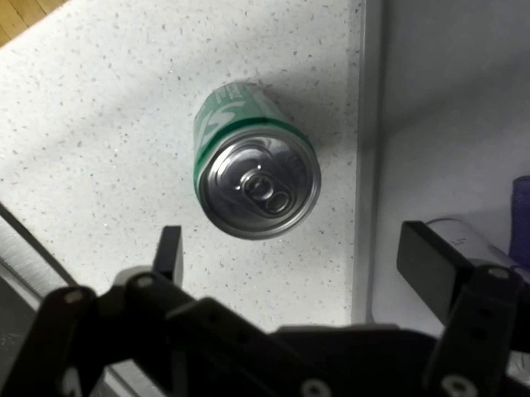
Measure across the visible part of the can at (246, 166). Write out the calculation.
Physical size ≈ 5.2 cm
Endpoints: (202, 208), (291, 124)
Size in pixels = √((291 - 202)² + (208 - 124)²) = 122 px
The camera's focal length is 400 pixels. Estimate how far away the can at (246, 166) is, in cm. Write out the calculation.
Depth = focal length × physical size / size in pixels = 400 × 5.2 / 122 = 17.0 cm
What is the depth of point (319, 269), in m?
0.315
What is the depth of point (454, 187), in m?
0.291
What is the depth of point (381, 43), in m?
0.251
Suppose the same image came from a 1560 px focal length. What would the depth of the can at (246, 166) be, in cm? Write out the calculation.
Depth = focal length × physical size / size in pixels = 1560 × 5.2 / 122 = 66.5 cm
